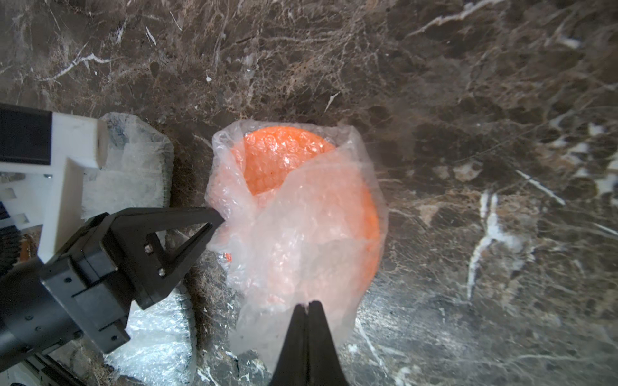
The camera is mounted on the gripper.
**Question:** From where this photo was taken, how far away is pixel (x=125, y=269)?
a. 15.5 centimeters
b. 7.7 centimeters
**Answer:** a

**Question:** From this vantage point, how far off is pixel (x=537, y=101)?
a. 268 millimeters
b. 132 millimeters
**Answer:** b

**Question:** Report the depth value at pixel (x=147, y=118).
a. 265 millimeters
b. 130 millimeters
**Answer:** a

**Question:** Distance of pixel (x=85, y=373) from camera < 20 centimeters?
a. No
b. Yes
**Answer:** a

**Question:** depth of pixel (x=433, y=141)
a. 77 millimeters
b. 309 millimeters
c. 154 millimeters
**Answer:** c

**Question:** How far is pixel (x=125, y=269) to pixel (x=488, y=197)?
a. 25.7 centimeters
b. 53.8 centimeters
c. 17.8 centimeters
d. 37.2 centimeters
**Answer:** a

